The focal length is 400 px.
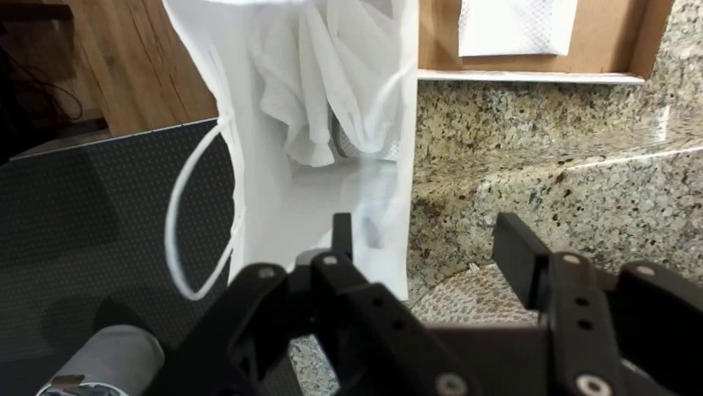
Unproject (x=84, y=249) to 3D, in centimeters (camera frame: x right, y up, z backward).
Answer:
(-101.7, -19.2, -152.2)

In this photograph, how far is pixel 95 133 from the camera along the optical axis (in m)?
1.386

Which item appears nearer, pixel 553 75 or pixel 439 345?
pixel 439 345

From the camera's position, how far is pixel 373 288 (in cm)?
10.2

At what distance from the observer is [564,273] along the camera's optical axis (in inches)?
4.60

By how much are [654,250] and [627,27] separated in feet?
0.959

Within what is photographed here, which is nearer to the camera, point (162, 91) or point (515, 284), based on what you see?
point (515, 284)

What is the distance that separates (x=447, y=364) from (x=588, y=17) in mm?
590

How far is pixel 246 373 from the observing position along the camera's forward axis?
9.1 cm

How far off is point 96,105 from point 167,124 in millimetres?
240

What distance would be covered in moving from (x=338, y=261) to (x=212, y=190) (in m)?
1.382

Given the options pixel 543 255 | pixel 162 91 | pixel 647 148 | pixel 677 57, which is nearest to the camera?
pixel 543 255

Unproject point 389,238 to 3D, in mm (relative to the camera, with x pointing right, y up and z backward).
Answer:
(27, -31, -310)

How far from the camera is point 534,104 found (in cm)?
56.2

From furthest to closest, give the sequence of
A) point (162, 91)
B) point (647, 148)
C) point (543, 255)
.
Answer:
1. point (162, 91)
2. point (647, 148)
3. point (543, 255)

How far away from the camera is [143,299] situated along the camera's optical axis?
1.592m

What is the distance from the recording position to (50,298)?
1.602 meters

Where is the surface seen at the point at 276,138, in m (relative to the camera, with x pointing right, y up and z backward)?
(-0.079, 0.061, -0.408)

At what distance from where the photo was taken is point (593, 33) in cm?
52.6

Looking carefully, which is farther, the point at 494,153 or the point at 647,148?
the point at 494,153

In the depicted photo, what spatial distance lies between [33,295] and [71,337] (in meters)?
0.226

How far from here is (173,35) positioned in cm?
124.5

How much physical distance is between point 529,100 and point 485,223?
0.632 feet
